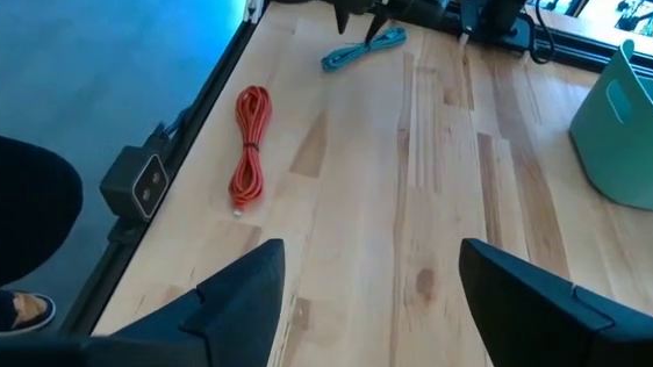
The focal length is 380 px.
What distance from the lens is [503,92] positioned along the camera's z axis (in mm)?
534

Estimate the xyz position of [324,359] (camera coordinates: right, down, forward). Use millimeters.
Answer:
(-1, 137, 290)

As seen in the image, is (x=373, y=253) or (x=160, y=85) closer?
(x=373, y=253)

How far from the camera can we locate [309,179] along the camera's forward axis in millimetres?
390

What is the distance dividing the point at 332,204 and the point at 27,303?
3.113ft

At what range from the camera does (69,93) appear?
1.44 metres

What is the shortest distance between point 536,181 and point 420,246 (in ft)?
0.62

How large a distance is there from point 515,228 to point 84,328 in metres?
0.40

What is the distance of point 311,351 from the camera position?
0.29 metres

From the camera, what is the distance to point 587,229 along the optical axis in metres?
0.41

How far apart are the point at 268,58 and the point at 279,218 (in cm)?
24.4

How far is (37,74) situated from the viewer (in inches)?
58.15

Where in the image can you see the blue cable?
(359, 50)

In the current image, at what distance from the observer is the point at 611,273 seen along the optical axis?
1.232 feet

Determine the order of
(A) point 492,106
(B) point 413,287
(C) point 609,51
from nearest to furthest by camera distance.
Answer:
(B) point 413,287 → (A) point 492,106 → (C) point 609,51

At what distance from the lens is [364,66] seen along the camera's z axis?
518 millimetres

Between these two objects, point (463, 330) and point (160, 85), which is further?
point (160, 85)

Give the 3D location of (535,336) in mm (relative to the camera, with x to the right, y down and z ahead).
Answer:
(40, 30, 70)
